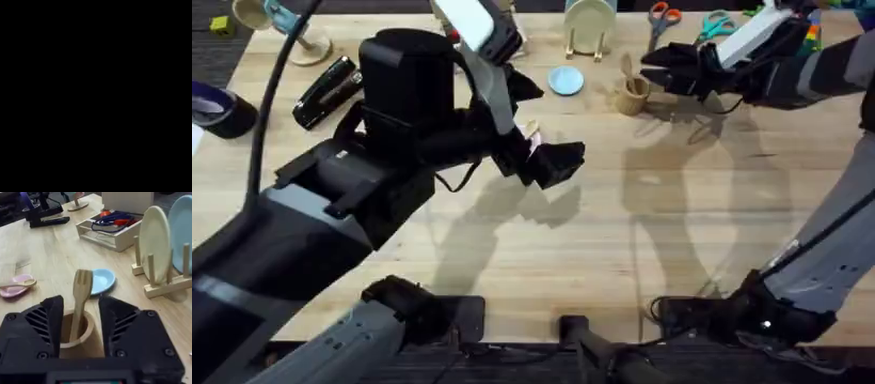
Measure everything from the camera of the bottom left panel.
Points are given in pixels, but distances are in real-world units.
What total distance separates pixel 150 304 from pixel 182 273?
0.281ft

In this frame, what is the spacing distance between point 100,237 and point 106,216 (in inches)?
2.22

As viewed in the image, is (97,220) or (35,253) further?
(35,253)

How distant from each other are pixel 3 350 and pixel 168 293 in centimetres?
26.2

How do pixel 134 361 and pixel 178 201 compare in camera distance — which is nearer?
pixel 134 361

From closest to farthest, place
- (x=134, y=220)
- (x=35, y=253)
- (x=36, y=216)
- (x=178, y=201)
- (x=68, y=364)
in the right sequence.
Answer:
(x=68, y=364) < (x=178, y=201) < (x=134, y=220) < (x=35, y=253) < (x=36, y=216)

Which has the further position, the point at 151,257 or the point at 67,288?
the point at 67,288

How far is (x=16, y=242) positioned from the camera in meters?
0.705

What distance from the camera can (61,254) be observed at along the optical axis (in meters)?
0.527

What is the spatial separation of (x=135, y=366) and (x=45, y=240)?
60.7 cm

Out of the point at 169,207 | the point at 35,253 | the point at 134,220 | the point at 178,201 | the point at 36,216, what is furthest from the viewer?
the point at 169,207

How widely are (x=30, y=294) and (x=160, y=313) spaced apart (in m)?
0.261

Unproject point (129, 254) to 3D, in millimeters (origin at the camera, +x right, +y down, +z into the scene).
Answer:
(73, -73, 434)

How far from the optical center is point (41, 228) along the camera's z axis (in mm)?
776

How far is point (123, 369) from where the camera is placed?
97 mm

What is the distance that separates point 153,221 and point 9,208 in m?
5.648

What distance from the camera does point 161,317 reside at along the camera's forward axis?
0.279 m

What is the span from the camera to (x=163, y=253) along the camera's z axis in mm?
271

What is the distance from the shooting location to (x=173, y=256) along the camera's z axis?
1.113ft

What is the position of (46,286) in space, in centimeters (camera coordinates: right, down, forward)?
(-10.7, -0.3, 41.3)

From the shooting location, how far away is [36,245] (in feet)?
2.081

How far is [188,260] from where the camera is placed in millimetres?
289

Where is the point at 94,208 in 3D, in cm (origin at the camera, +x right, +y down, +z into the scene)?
(-0.9, -32.5, 79.5)
